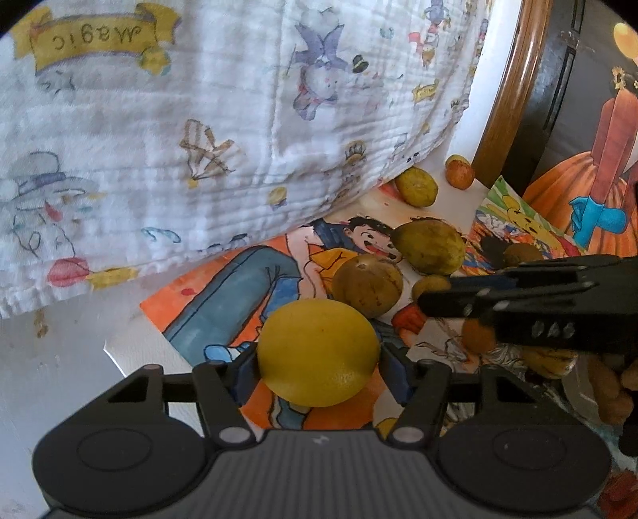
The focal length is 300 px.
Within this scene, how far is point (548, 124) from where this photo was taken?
0.600m

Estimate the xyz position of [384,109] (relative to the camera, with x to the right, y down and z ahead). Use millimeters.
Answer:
(56, -145, 223)

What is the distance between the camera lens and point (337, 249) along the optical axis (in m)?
0.271

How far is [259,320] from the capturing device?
186mm

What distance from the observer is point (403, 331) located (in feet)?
0.704

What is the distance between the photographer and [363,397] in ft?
0.523

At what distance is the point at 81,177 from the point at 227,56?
3.21 inches

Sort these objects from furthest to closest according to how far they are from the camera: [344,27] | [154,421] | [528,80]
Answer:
1. [528,80]
2. [344,27]
3. [154,421]

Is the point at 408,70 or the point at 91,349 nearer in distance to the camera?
the point at 91,349

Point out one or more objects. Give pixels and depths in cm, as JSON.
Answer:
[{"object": "small orange fruit", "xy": [476, 335], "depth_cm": 20.2}, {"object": "white printed cloth", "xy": [199, 139], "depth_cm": 11.8}, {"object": "cartoon poster", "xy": [223, 296], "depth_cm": 19.1}, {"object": "large yellow fruit", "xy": [316, 351], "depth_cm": 11.8}]

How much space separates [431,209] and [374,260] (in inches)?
10.84

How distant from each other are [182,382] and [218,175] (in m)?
0.101

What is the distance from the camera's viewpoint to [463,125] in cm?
59.2

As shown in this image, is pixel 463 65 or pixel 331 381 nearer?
pixel 331 381

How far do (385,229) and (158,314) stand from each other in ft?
0.842

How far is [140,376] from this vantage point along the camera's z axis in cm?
8.1

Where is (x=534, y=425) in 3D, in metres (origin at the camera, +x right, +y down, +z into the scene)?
(0.052, 0.036, 0.051)

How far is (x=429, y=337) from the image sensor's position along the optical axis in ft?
0.698
